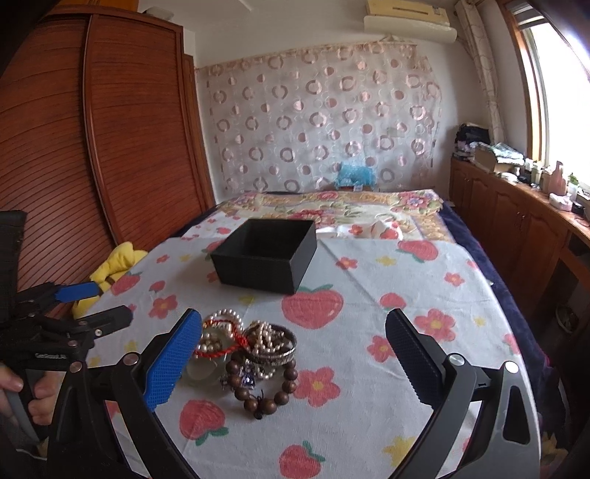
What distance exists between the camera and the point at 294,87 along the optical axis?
1697 millimetres

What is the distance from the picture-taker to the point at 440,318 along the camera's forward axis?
0.226 metres

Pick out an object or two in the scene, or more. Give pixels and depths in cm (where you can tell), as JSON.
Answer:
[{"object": "black box", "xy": [266, 254]}, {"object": "wooden wardrobe", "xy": [111, 129]}, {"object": "white sheet", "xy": [369, 295], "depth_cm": 28.5}, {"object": "silver bangle", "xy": [277, 350]}]

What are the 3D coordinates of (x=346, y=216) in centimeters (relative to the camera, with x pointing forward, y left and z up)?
(119.4, -28.4, 17.3)

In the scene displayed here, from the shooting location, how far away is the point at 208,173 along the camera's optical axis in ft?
7.373

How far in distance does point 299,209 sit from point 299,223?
99.7cm

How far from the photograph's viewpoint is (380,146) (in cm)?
183.3

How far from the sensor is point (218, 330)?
0.737 feet

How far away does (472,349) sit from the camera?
6.87 inches

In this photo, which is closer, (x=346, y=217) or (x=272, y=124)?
(x=346, y=217)

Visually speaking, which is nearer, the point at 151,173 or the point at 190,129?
the point at 151,173

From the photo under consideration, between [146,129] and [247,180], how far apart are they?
4.727 feet

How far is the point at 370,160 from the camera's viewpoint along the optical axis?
1.928m

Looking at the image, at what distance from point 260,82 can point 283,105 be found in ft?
1.111

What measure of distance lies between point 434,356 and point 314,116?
2.152m

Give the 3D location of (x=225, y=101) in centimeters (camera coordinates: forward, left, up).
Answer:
(185.6, 68.6, 147.1)

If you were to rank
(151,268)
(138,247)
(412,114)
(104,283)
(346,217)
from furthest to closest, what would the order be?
1. (412,114)
2. (346,217)
3. (138,247)
4. (104,283)
5. (151,268)

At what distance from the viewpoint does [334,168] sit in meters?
2.047
